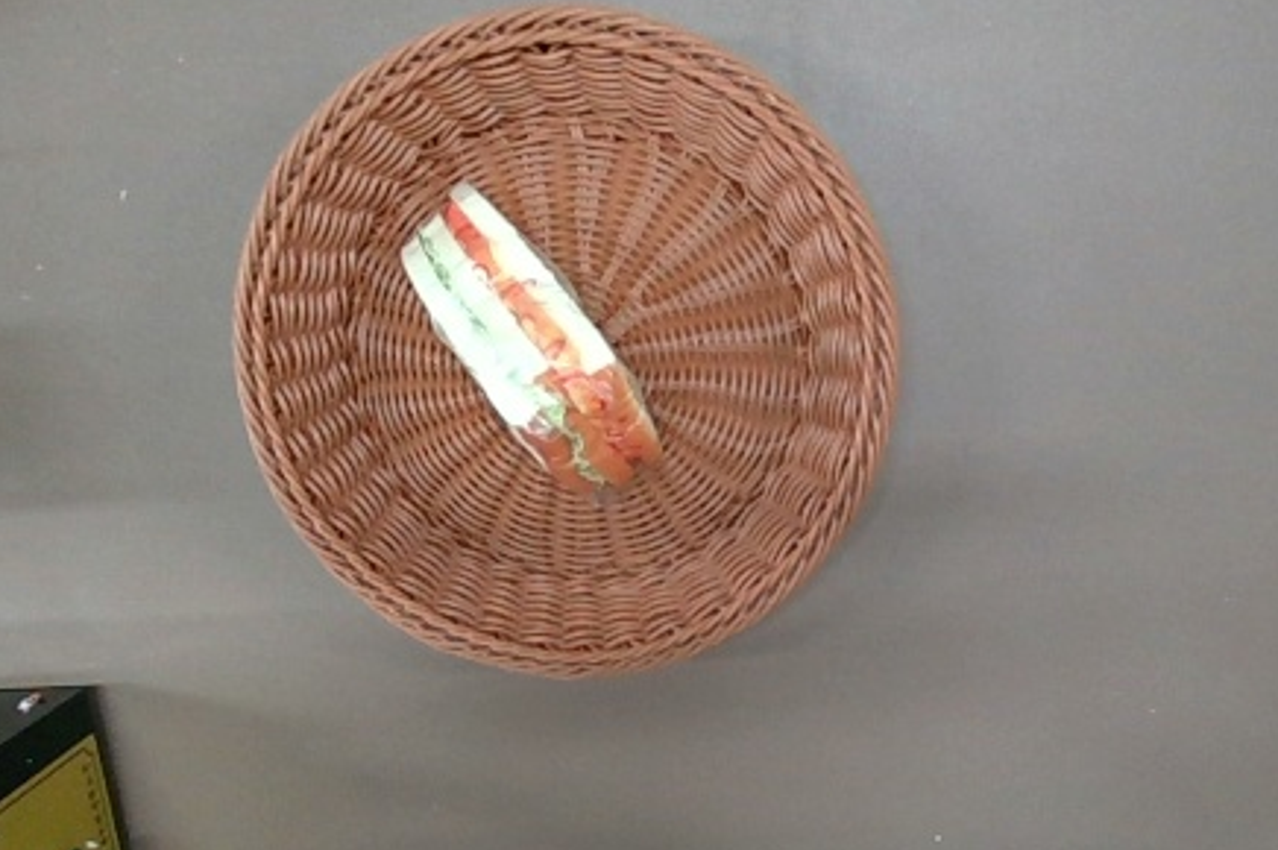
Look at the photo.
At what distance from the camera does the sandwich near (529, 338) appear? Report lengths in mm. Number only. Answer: 453
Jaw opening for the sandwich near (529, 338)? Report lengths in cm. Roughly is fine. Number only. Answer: 5
